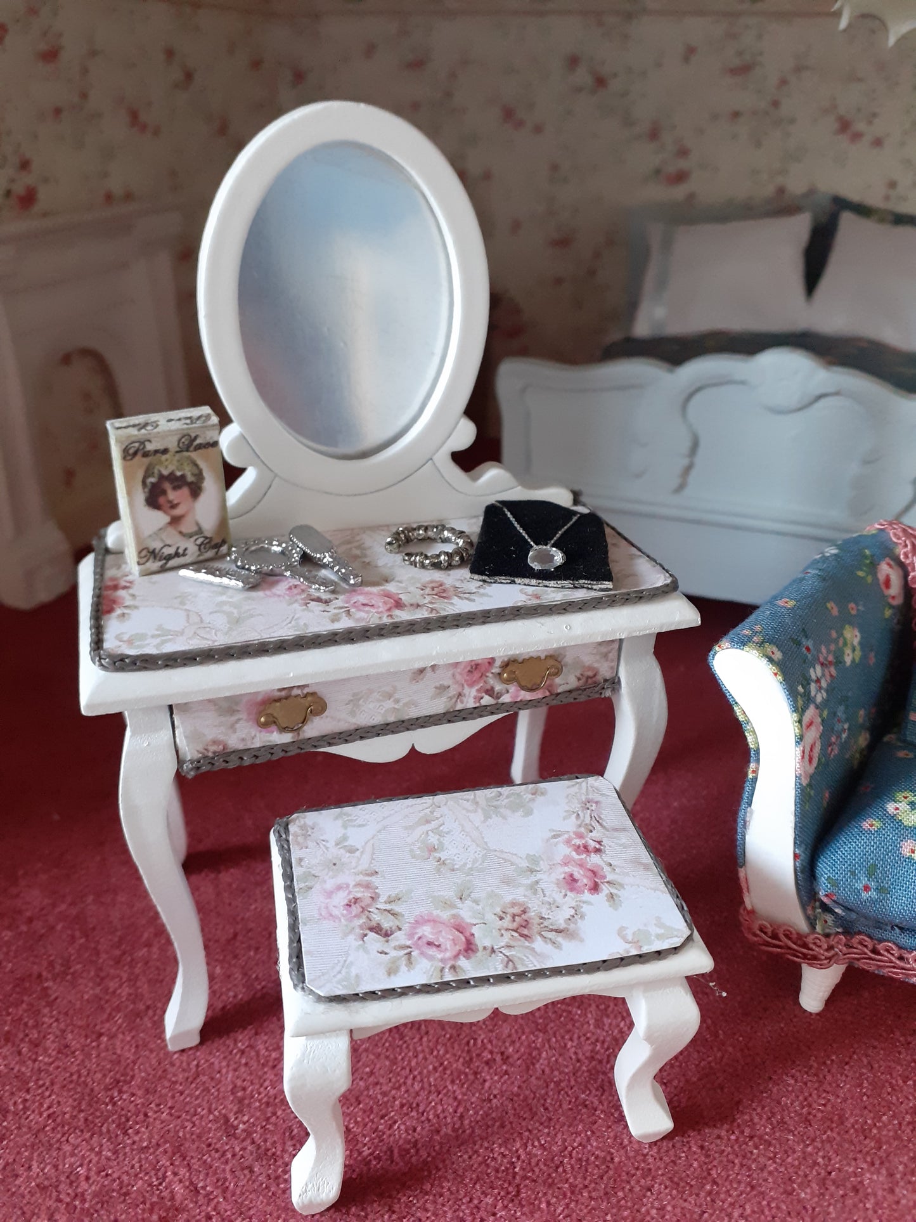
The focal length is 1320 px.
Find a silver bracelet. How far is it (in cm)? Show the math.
Location: (433, 556)
Edges: (385, 541), (473, 549)
Size in pixels = √((473 − 385)² + (549 − 541)²) = 88 px
Physical size ≈ 1.2 cm
Distance from the camera = focal length × physical size / size in pixels = 1320 × 1.2 / 88 = 18.0 cm
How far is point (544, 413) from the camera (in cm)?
27.2
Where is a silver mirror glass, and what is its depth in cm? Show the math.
Location: (346, 300)
Edges: (341, 141), (348, 456)
Size in pixels = √((348 − 341)² + (456 − 141)²) = 315 px
Physical size ≈ 4.1 cm
Distance from the camera = focal length × physical size / size in pixels = 1320 × 4.1 / 315 = 17.2 cm
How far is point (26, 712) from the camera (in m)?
0.25
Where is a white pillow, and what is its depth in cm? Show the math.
Location: (726, 278)
Edges: (640, 293), (804, 263)
Size in pixels = √((804 − 640)² + (293 − 263)²) = 167 px
Physical size ≈ 3.6 cm
Distance from the camera = focal length × physical size / size in pixels = 1320 × 3.6 / 167 = 28.5 cm
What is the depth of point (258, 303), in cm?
16.7
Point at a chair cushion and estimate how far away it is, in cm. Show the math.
Location: (473, 887)
Edges: (290, 898), (664, 876)
Size in pixels = √((664 − 290)² + (898 − 876)²) = 375 px
Physical size ≈ 4.4 cm
Distance from the camera = focal length × physical size / size in pixels = 1320 × 4.4 / 375 = 15.5 cm
